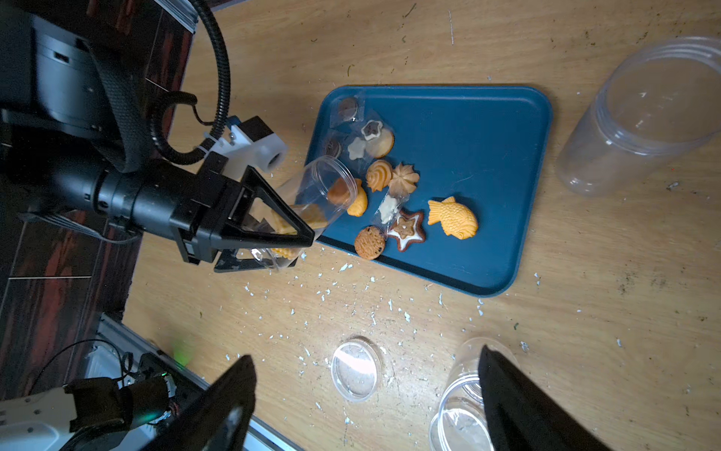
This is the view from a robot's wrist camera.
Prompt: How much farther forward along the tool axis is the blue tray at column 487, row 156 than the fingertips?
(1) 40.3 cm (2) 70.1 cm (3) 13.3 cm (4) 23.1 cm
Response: 4

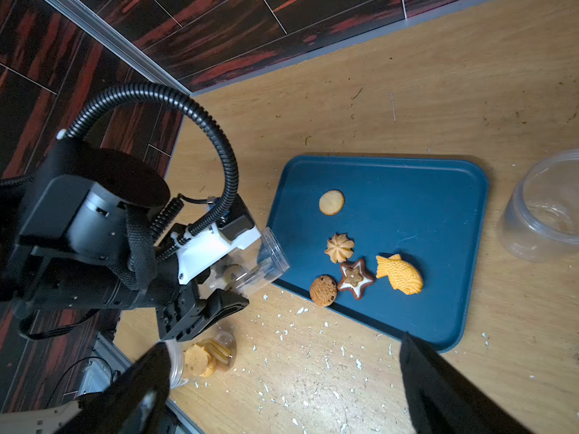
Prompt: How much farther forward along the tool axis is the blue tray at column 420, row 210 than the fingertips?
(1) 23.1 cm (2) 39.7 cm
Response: 1

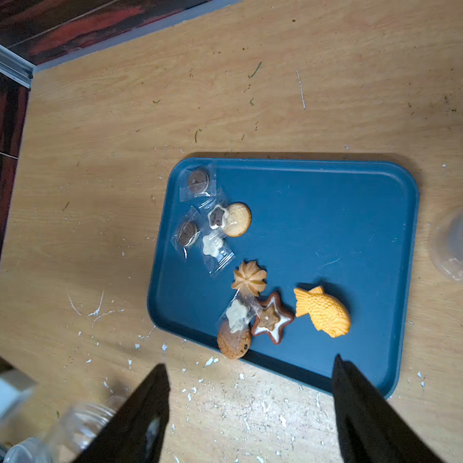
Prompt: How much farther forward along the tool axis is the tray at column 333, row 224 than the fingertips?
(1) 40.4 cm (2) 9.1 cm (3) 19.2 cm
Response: 3

